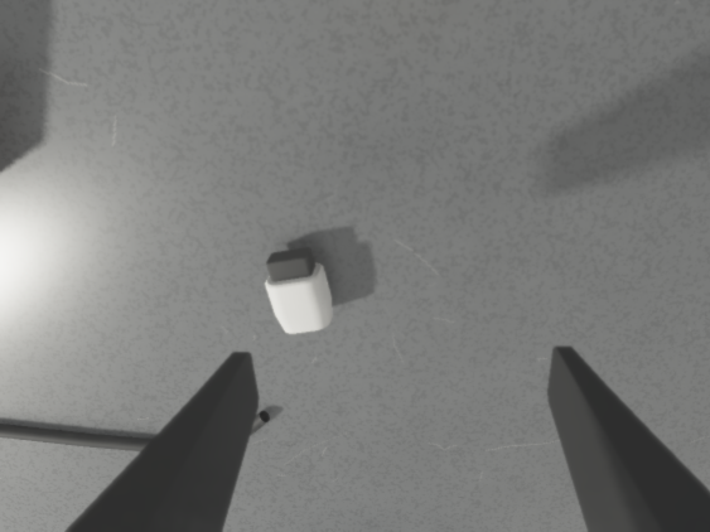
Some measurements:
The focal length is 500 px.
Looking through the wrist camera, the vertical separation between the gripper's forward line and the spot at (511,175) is 0.03m up.
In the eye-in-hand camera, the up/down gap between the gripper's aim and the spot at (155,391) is 0.05m down.
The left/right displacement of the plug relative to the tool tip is 0.03m to the left.
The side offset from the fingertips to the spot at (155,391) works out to 0.09m to the left.
